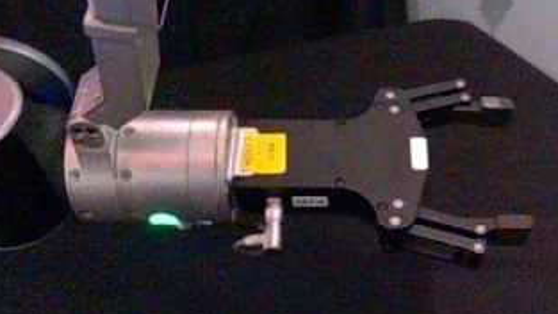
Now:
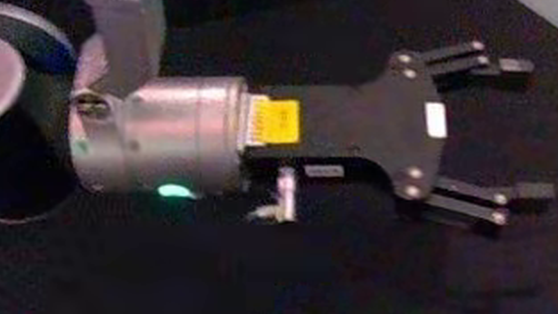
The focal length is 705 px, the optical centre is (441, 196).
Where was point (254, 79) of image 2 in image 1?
[244, 113]
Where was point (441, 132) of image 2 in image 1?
[423, 165]
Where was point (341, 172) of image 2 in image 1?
[326, 202]
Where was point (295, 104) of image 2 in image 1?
[283, 137]
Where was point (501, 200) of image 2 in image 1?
[481, 230]
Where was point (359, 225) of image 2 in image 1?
[345, 260]
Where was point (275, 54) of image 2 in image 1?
[267, 95]
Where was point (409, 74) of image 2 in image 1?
[393, 109]
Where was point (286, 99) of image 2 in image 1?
[274, 131]
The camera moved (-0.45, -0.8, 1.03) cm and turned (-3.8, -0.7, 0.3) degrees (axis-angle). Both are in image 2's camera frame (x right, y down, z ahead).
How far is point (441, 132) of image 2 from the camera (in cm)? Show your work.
Same point in image 1: (423, 165)
Lens distortion: small
With the camera's turn undone = (423, 165) rotated by (3.8, 0.7, -0.3) degrees = (431, 118)
Disparity in y = 118 - 132 = -14 px
Pixels from centre = 118 - 196 = -78 px
Depth = (focal length × move down - pixels from centre × move ahead) / disparity = (705 × (-0.8) - (-78) × 1.03) / (-14) = (-564 - (-80.34)) / (-14) = -483.66 / (-14) = 34.5 cm
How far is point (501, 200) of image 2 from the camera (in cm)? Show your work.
Same point in image 1: (481, 230)
Lens distortion: small
With the camera's turn undone = (481, 230) rotated by (3.8, 0.7, -0.3) degrees = (490, 183)
Disparity in y = 183 - 200 = -17 px
Pixels from centre = 183 - 196 = -13 px
Depth = (focal length × move down - pixels from centre × move ahead) / disparity = (705 × (-0.8) - (-13) × 1.03) / (-17) = (-564 - (-13.39)) / (-17) = -550.61 / (-17) = 32.4 cm
